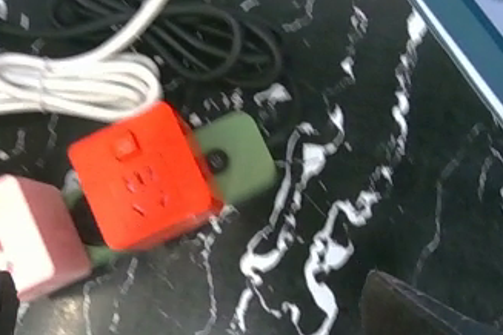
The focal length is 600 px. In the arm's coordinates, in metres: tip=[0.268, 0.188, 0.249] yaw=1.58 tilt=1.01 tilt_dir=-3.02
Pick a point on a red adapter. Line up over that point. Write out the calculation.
Red adapter: pixel (143, 172)
Spot straight below the gripper: (261, 287)
Error right in the image ~ -0.051 m
Error up in the image ~ 0.058 m
Image right, in the arm's axes = (cos(yaw), sin(yaw)) = (cos(1.58), sin(1.58)) = (-0.009, 1.000)
Image up, in the arm's axes = (-sin(yaw), cos(yaw)) = (-1.000, -0.009)
Move = error right * image right + error up * image up = -0.051 * (-0.009, 1.000) + 0.058 * (-1.000, -0.009) = (-0.058, -0.052) m
Target = tip + move = (0.268, 0.188) + (-0.058, -0.052) = (0.210, 0.136) m
Length of the move = sqrt((-0.058)**2 + (-0.052)**2) = 0.078 m
Lined up before the move (within 0.02 m)? 0.078 >= 0.02, so no
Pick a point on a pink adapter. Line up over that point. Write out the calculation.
Pink adapter: pixel (13, 226)
Spot straight below the gripper: (261, 287)
Error right in the image ~ -0.122 m
Error up in the image ~ 0.033 m
Image right, in the arm's axes = (cos(yaw), sin(yaw)) = (cos(1.58), sin(1.58)) = (-0.009, 1.000)
Image up, in the arm's axes = (-sin(yaw), cos(yaw)) = (-1.000, -0.009)
Move = error right * image right + error up * image up = -0.122 * (-0.009, 1.000) + 0.033 * (-1.000, -0.009) = (-0.032, -0.122) m
Target = tip + move = (0.268, 0.188) + (-0.032, -0.122) = (0.236, 0.066) m
Length of the move = sqrt((-0.032)**2 + (-0.122)**2) = 0.126 m
Lined up before the move (within 0.02 m)? 0.126 >= 0.02, so no
